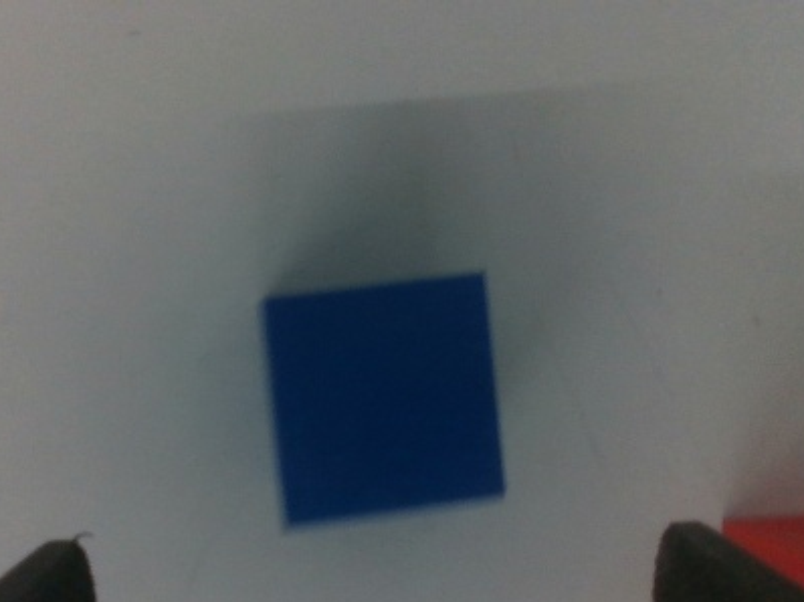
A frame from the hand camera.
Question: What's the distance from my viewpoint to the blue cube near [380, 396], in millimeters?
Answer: 200 mm.

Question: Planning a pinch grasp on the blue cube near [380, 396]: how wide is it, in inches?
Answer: 2.0 in.

